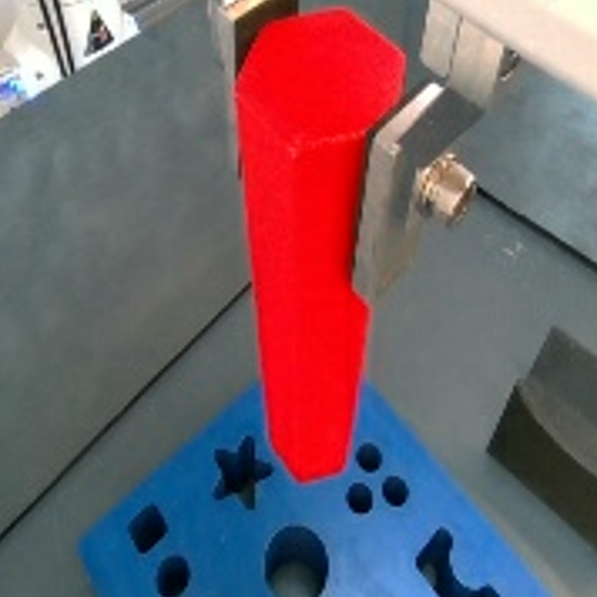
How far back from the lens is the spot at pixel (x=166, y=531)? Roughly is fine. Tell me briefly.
The spot at pixel (x=166, y=531) sits about 40 cm away.
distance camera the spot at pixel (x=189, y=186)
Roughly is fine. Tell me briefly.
Around 50 cm.
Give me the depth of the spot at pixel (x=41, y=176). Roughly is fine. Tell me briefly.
It's roughly 42 cm from the lens.
